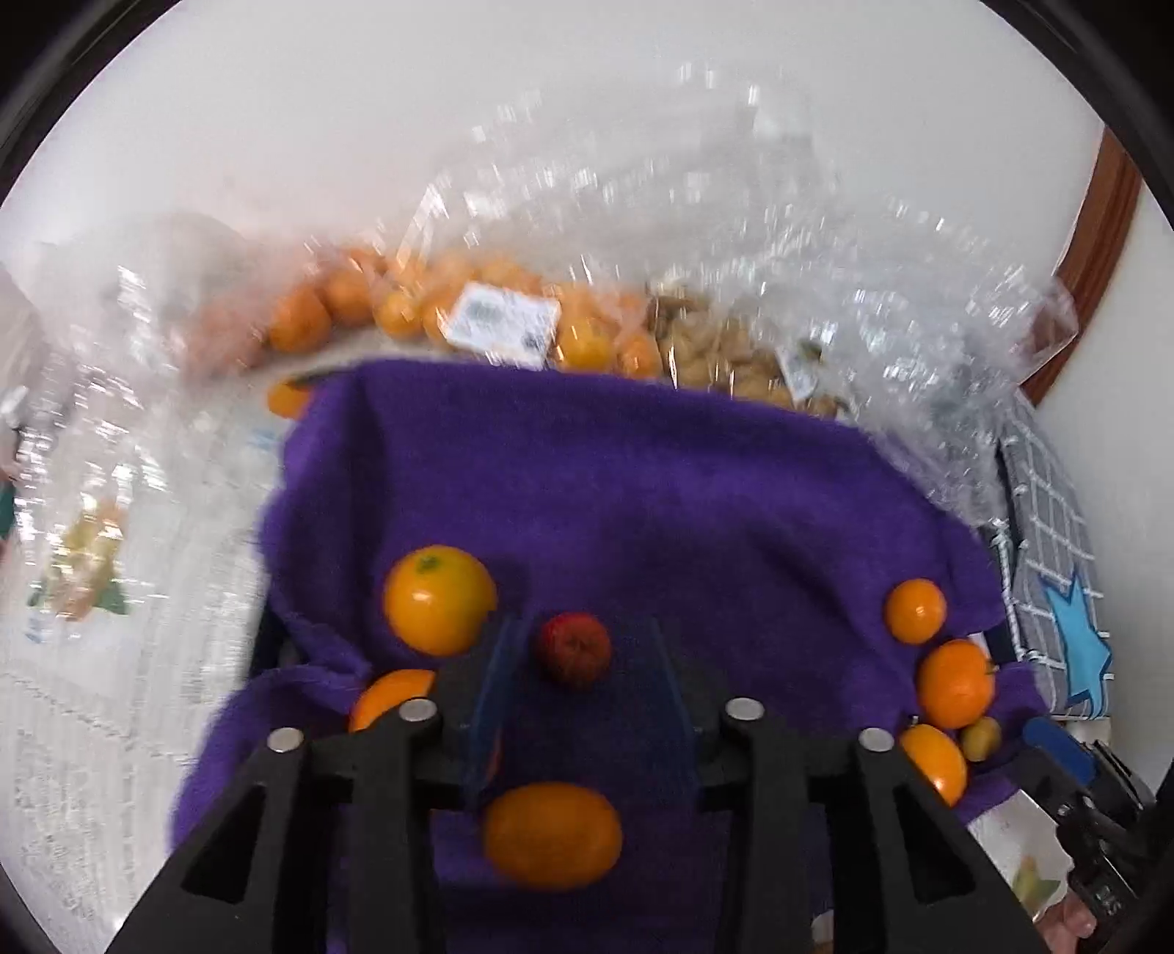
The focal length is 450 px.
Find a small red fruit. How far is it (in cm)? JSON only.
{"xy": [573, 649], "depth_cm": 13.1}
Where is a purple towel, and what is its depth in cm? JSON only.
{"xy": [624, 500], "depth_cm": 19.3}
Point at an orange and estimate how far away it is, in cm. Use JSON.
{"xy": [439, 599], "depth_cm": 12.0}
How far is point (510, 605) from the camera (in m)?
0.154
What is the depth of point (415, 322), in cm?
22.8
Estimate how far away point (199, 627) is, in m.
0.120
